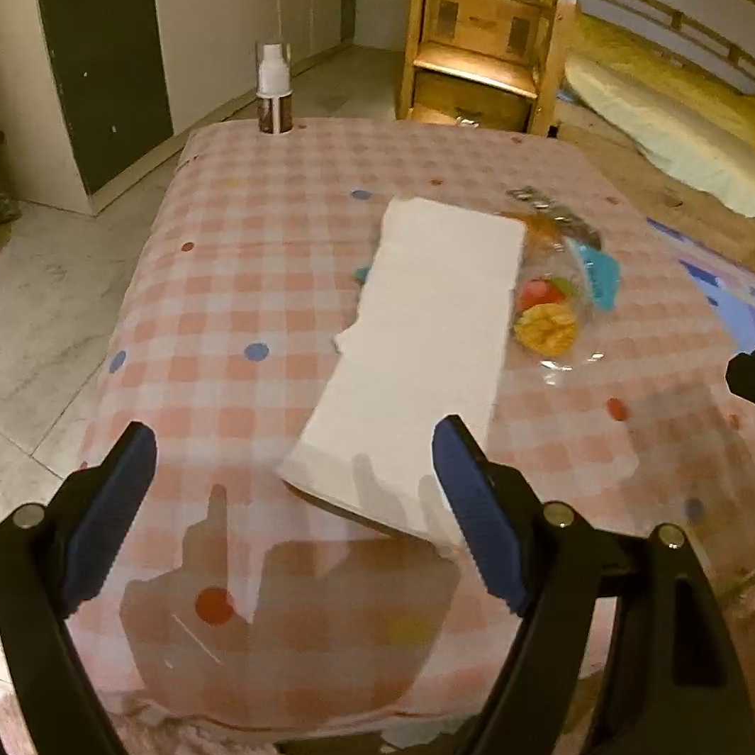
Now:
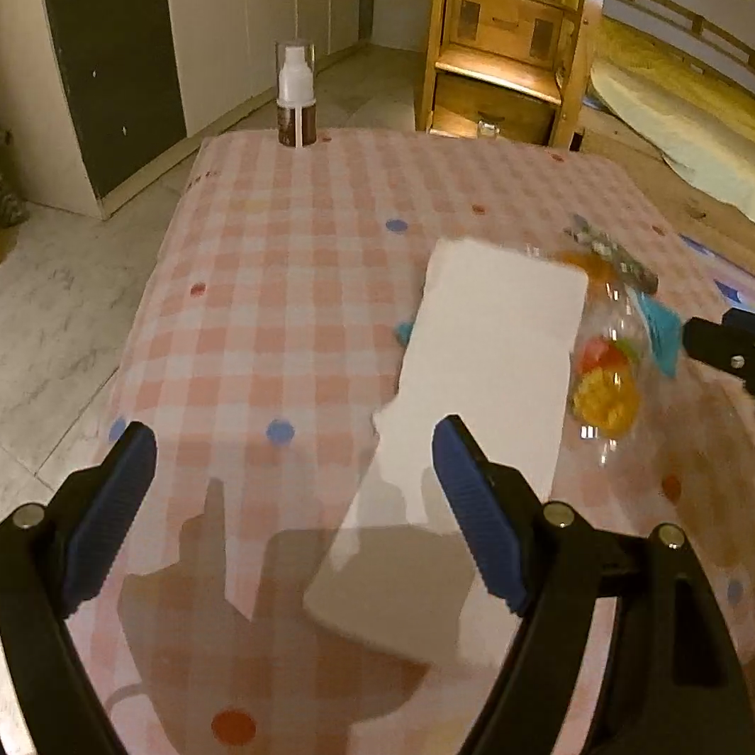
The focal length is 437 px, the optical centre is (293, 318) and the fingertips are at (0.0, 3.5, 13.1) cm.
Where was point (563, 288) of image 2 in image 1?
[501, 235]
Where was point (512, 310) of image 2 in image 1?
[456, 255]
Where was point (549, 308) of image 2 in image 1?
[489, 252]
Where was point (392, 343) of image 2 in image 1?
[352, 286]
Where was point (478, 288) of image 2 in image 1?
[426, 237]
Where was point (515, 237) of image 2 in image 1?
[467, 202]
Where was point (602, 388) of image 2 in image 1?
[542, 320]
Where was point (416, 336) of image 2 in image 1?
[371, 279]
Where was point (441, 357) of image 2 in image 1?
[393, 297]
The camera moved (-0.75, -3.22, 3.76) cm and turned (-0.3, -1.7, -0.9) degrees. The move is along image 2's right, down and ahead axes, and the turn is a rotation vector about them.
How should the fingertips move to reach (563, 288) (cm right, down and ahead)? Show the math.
Match in image 1: (501, 235)
Lens distortion: too large to triangulate
Estimated depth ≈ 19.3 cm
Right of the camera ≈ 13.8 cm
Down from the camera ≈ -1.5 cm
From the fingertips = (right, down, depth) − fingertips = (13.8, -1.5, 19.3) − (0.0, 3.5, 13.1) = (13.8, -5.0, 6.2) cm
Between the fingers? no
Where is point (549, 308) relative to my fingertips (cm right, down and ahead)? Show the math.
Match in image 1: (489, 252)
Lens distortion: too large to triangulate
Estimated depth ≈ 19.5 cm
Right of the camera ≈ 13.0 cm
Down from the camera ≈ -0.5 cm
From the fingertips = (right, down, depth) − fingertips = (13.0, -0.5, 19.5) − (0.0, 3.5, 13.1) = (13.0, -4.0, 6.4) cm
Between the fingers? no
